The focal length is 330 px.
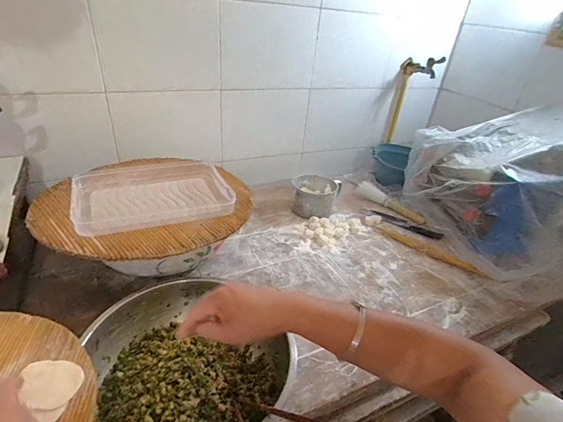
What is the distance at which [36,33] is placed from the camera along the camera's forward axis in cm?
79.3

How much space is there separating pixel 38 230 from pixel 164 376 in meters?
0.356

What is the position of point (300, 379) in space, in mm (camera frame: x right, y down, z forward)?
(33, 285, 557)

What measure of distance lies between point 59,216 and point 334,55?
1.017 metres

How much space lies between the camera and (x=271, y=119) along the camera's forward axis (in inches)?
48.98

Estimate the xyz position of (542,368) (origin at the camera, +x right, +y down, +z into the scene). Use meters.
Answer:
(0.732, 0.440, 0.920)

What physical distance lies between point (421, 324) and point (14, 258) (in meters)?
0.782

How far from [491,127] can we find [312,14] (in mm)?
647

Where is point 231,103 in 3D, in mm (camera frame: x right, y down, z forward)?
(-190, -407, 1241)

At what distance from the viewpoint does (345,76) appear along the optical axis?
1.238m

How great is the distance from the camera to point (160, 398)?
466mm

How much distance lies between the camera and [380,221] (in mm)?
990

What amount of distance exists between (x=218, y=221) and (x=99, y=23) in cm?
80.9

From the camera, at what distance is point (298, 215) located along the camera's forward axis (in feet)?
3.249

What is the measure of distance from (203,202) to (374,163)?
0.740m

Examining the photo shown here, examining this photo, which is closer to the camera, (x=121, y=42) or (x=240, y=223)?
(x=240, y=223)

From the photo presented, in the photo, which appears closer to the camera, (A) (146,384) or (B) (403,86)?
(A) (146,384)

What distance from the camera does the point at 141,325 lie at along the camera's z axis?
1.881 feet

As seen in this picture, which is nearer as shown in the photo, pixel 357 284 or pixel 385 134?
pixel 357 284

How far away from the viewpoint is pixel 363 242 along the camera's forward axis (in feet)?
2.988

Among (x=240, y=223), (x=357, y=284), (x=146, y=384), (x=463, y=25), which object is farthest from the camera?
(x=463, y=25)

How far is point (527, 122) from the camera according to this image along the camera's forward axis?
999 mm

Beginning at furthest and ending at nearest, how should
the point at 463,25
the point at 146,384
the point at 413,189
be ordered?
the point at 463,25 > the point at 413,189 > the point at 146,384
